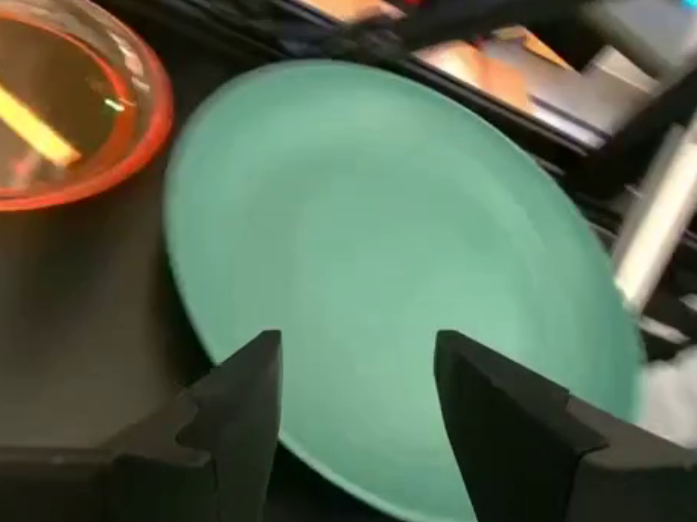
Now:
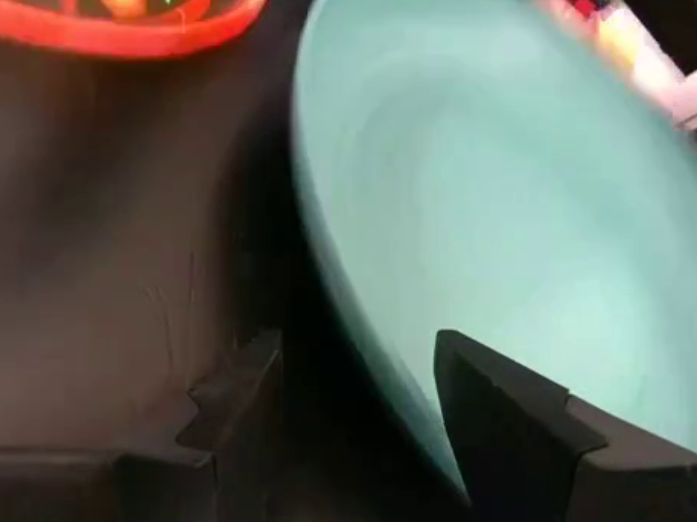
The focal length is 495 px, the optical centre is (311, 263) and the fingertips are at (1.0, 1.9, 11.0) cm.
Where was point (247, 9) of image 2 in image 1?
[148, 141]
